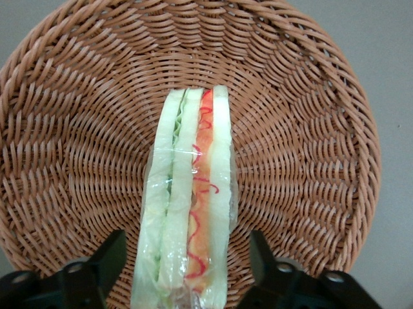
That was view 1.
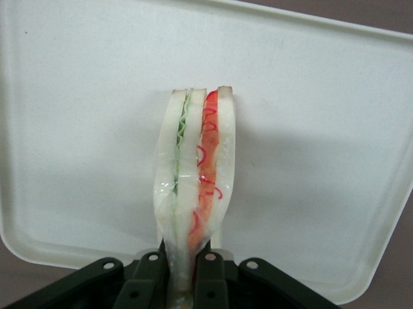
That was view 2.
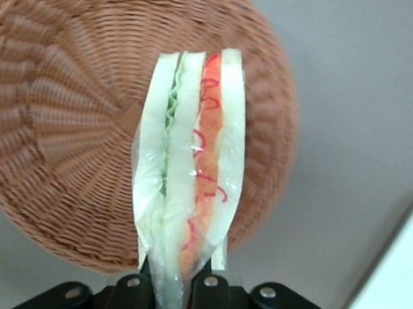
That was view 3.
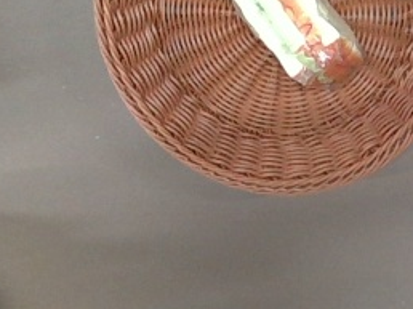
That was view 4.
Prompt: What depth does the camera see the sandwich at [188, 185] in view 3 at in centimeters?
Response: It's about 14.3 cm away.

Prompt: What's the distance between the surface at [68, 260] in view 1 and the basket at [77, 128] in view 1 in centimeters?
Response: roughly 11.7 cm

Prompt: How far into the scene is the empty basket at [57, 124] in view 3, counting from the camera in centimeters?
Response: Roughly 34.1 cm from the viewpoint.

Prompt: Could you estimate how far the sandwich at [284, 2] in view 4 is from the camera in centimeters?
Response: 44.7 cm.

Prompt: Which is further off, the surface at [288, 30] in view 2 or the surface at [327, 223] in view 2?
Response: The surface at [327, 223] in view 2 sits farther back.

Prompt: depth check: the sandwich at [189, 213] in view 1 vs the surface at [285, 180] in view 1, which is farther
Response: The farther one is the surface at [285, 180] in view 1.

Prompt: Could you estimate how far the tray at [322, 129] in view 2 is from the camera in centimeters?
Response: About 22.4 cm from the camera.

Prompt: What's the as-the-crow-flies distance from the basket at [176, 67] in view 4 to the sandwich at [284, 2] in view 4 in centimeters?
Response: Somewhere around 14.8 cm.

